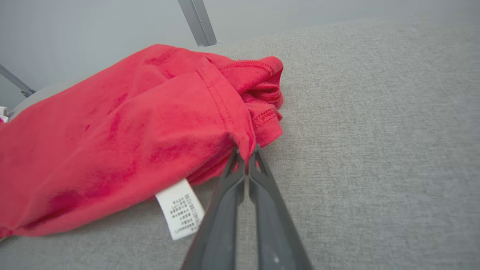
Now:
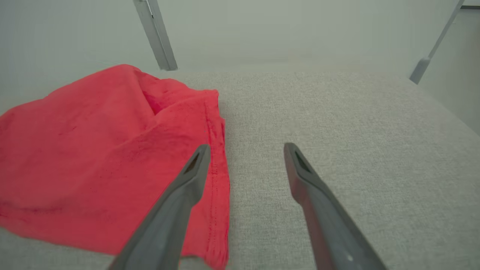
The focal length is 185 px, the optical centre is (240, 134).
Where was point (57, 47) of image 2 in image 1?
[94, 34]
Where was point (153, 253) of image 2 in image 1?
on the gripper
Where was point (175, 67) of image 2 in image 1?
[214, 41]
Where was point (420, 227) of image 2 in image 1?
out of view
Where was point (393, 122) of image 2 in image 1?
out of view
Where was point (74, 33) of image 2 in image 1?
[107, 16]
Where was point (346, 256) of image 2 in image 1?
on the gripper
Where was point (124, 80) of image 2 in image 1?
[159, 66]
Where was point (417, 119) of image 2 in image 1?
out of view
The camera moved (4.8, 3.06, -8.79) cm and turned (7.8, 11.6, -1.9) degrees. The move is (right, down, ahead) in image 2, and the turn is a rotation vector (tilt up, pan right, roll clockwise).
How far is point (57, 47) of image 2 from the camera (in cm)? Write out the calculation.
Match in image 1: (94, 34)
Lens distortion: too large to triangulate
Depth ≈ 65.6 cm
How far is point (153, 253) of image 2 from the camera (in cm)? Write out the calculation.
Match in image 1: it moves with the camera, so can't triangulate
Depth ≈ 5.5 cm
